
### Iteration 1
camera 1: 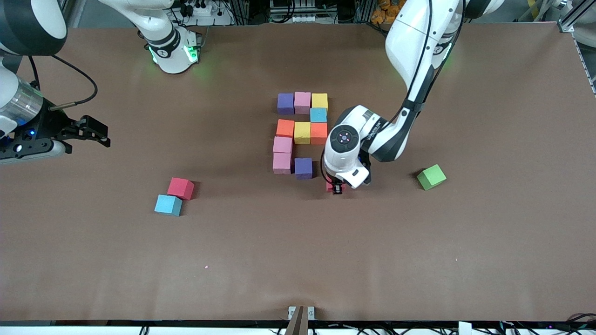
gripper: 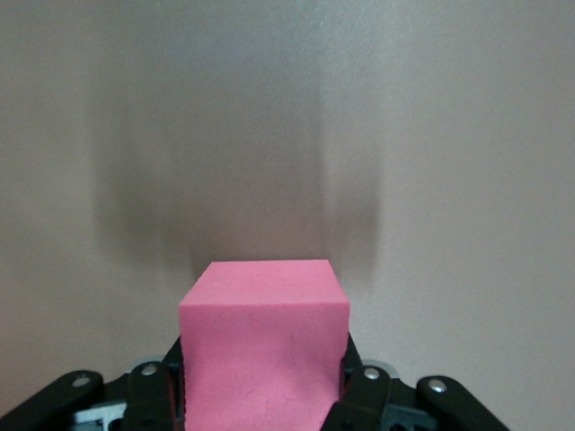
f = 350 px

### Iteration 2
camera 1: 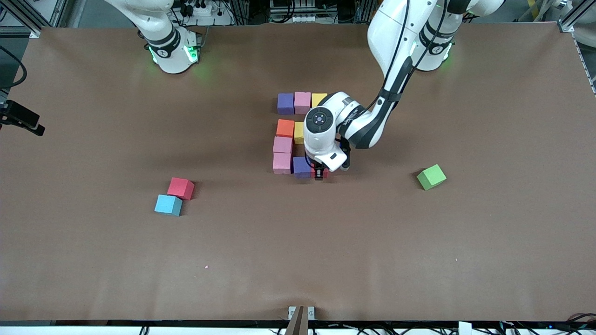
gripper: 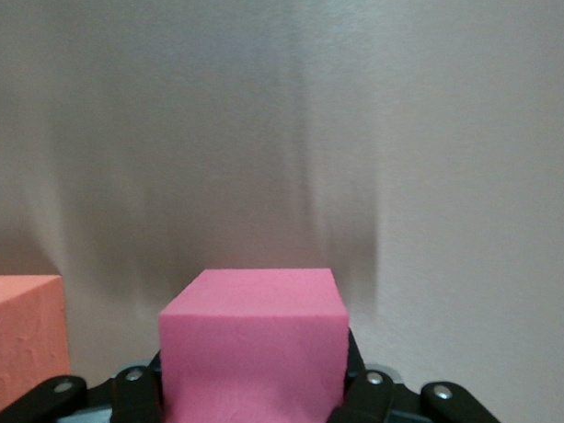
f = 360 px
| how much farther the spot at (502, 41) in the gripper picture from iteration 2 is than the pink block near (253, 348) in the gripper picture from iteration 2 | 1.8 inches |
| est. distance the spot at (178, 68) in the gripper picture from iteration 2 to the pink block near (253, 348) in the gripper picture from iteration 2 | 4.8 inches |
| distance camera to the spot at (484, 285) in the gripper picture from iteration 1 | 7.2 inches |
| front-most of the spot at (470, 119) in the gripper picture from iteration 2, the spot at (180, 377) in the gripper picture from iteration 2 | the spot at (180, 377) in the gripper picture from iteration 2 |
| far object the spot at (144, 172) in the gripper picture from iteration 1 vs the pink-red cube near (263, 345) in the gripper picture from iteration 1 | the spot at (144, 172) in the gripper picture from iteration 1 |
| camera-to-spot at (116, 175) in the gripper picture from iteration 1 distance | 6.9 inches |
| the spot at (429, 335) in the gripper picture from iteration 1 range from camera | 7.3 inches |
